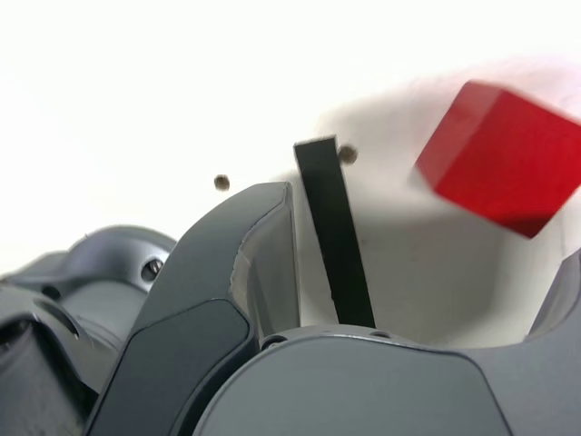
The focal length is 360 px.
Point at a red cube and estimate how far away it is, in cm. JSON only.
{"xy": [501, 156], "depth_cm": 11.5}
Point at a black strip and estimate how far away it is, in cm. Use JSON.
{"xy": [318, 161], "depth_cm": 16.8}
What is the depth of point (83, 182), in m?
0.195
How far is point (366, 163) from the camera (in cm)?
16.4
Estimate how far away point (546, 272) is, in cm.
17.0
